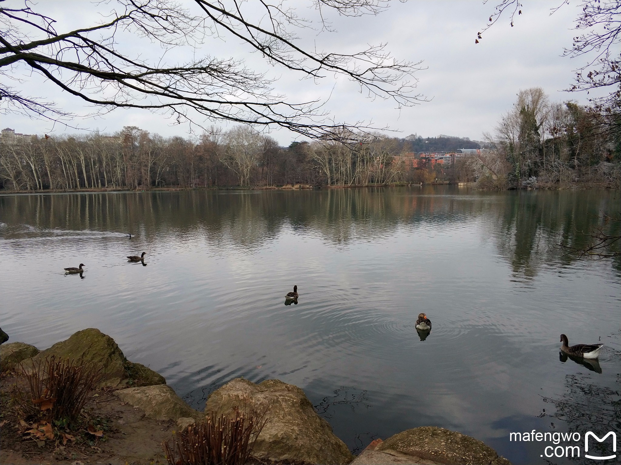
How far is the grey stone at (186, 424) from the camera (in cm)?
431.2
